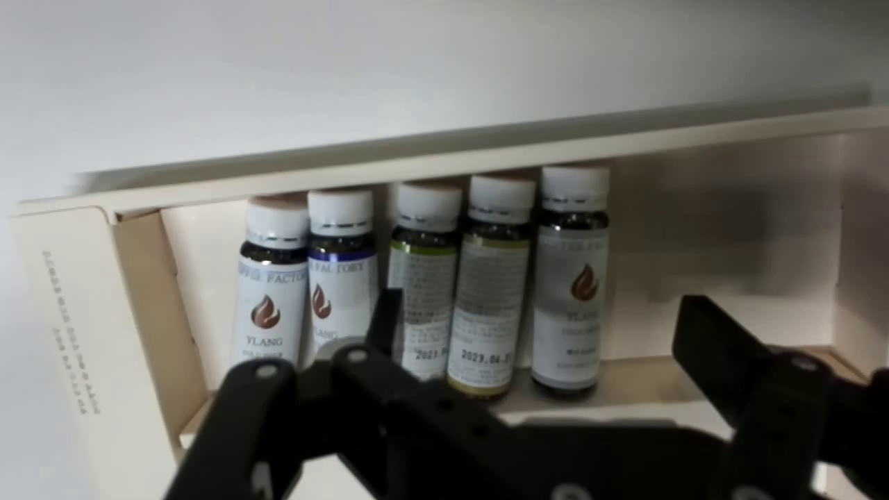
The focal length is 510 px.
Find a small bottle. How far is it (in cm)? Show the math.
Location: (492, 273)
Endpoints: (457, 283), (523, 291)
Apparent span = √((523 − 457)² + (291 − 283)²) = 66 px
Real span ≈ 2.3 cm
Distance from the camera = focal length × real span / apparent span = 510 × 2.3 / 66 = 17.8 cm
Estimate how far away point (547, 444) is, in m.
0.083
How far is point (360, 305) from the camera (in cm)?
18.3
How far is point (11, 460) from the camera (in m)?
0.231
